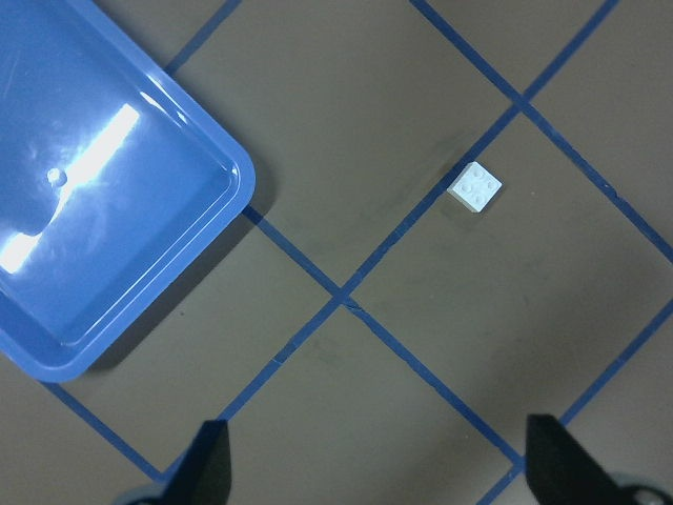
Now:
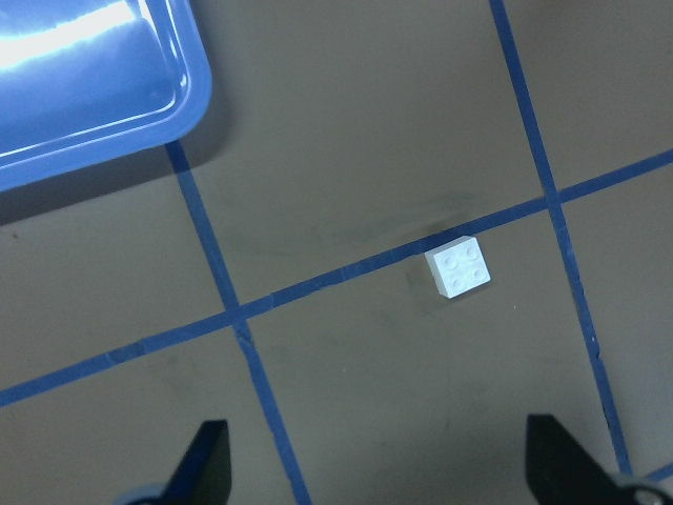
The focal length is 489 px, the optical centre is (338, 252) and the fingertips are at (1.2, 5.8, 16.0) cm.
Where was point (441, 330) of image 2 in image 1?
[486, 237]
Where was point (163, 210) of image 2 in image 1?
[260, 252]
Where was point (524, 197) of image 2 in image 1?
[498, 112]
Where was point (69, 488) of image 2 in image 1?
[294, 457]
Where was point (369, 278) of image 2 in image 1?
[417, 226]
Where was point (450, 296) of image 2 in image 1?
[479, 210]
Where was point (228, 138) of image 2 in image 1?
[277, 185]
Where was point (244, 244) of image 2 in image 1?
[322, 247]
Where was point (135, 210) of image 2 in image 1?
[244, 262]
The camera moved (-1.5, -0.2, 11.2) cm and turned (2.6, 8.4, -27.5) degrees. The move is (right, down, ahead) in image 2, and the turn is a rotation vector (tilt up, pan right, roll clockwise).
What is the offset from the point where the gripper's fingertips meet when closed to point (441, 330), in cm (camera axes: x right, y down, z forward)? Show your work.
In image 1: (486, 237)
Lens distortion: small
Without the rotation = (486, 237) rotated by (-2.6, -8.4, 27.5) degrees = (399, 310)
Parallax in x = 399 - 441 = -42 px
Pixels from centre = 399 - 338 = 61 px
Depth = (focal length * move right - pixels from centre * move ahead) / parallax = (489 * (-1.5) - 61 * 11.2) / (-42) = (-733.5 - 683.2) / (-42) = -1416.7 / (-42) = 33.7 cm
Right of the camera = (x - centre x) * depth / focal length = (441 - 338) * 33.7 / 489 = 7.1 cm
Down from the camera = (y - centre y) * depth / focal length = (330 - 252) * 33.7 / 489 = 5.4 cm
Offset = (right, down, depth) - fingertips = (7.1, 5.4, 33.7) - (1.2, 5.8, 16.0) = (5.9, -0.4, 17.7) cm
If I closed now, would that point be between the fingertips? no
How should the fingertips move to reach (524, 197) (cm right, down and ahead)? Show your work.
In image 1: (498, 112)
Lens distortion: small
Without the rotation = (498, 112) rotated by (-2.6, -8.4, 27.5) degrees = (462, 209)
Parallax in x = 462 - 524 = -62 px
Pixels from centre = 462 - 338 = 124 px
Depth = (focal length * move right - pixels from centre * move ahead) / parallax = (489 * (-1.5) - 124 * 11.2) / (-62) = (-733.5 - 1388.8) / (-62) = -2122.3 / (-62) = 34.2 cm
Right of the camera = (x - centre x) * depth / focal length = (524 - 338) * 34.2 / 489 = 13.0 cm
Down from the camera = (y - centre y) * depth / focal length = (197 - 252) * 34.2 / 489 = -3.8 cm
Offset = (right, down, depth) - fingertips = (13.0, -3.8, 34.2) - (1.2, 5.8, 16.0) = (11.8, -9.6, 18.2) cm
If I closed now, would that point be between the fingertips? no
